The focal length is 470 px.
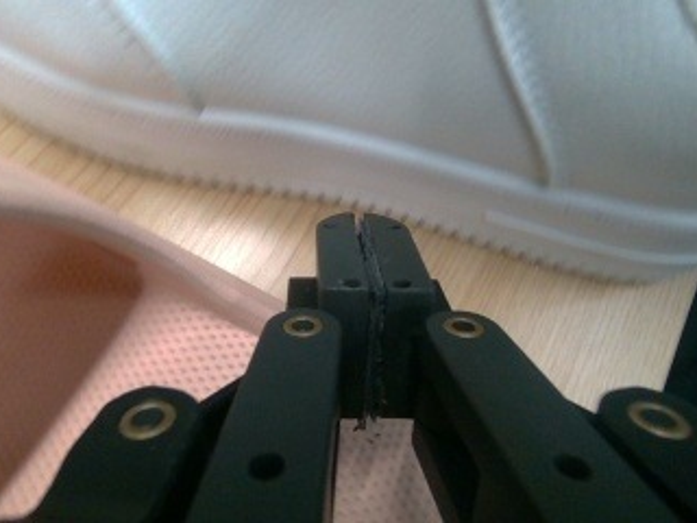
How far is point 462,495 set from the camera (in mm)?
69

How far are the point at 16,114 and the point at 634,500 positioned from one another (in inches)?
6.50

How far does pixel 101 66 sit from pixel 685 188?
0.13m

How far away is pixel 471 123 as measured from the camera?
9.7 cm

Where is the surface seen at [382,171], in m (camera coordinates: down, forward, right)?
(-0.022, 0.117, 0.008)

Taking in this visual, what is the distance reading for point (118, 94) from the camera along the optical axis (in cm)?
11.0

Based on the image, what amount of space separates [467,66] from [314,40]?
3.0 cm

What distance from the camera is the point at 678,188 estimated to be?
9.9cm

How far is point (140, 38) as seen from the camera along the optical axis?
9.8 centimetres

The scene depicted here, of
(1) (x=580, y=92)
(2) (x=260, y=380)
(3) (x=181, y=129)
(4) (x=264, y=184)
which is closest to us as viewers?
(2) (x=260, y=380)

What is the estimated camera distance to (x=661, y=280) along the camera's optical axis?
5.83 inches

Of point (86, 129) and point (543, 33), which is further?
point (86, 129)

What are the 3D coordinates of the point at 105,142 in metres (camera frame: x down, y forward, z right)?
(-0.033, 0.127, -0.067)

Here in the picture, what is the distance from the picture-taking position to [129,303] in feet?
0.40

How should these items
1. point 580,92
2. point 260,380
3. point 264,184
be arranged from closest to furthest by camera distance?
point 260,380 → point 580,92 → point 264,184

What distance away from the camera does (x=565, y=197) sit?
0.354 feet

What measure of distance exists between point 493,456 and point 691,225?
8.7 cm

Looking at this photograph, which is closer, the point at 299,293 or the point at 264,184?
the point at 299,293

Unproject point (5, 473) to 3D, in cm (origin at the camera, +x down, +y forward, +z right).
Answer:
(4.9, 10.5, -8.0)

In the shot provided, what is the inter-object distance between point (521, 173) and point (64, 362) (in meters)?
0.12

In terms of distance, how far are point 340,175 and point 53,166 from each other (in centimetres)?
8.4

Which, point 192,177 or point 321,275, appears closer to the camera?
point 321,275

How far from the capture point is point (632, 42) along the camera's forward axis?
0.252 feet
